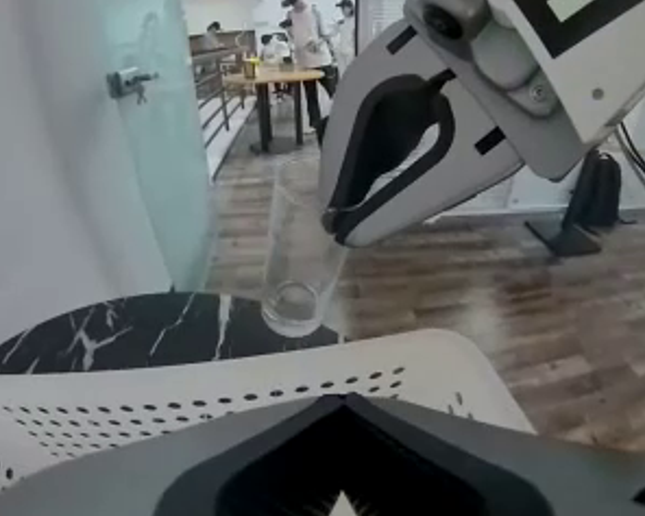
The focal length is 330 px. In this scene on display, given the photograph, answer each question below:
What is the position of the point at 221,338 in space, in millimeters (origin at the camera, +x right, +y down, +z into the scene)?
(-144, 116, 456)

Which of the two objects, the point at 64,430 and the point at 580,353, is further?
the point at 580,353

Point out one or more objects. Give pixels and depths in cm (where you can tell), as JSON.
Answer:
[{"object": "glass partition", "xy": [131, 46]}, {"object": "cup", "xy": [290, 286], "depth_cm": 20.9}]

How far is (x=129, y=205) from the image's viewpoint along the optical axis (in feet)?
3.216

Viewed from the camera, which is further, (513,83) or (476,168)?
(476,168)

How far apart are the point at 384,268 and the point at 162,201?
3.557 feet

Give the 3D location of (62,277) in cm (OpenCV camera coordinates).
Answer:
(-66.3, 5.9, 72.0)

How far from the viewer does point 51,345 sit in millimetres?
425

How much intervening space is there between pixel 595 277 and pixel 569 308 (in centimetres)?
37.4

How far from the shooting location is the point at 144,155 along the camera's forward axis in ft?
3.318

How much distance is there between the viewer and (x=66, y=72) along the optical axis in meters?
0.654

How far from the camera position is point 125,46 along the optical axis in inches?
33.82

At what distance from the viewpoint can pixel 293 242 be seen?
0.622 ft

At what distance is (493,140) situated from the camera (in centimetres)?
12.1

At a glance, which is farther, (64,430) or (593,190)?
(593,190)

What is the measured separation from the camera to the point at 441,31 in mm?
106

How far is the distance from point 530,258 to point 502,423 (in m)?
1.867

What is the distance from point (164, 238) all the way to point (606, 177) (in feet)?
8.306
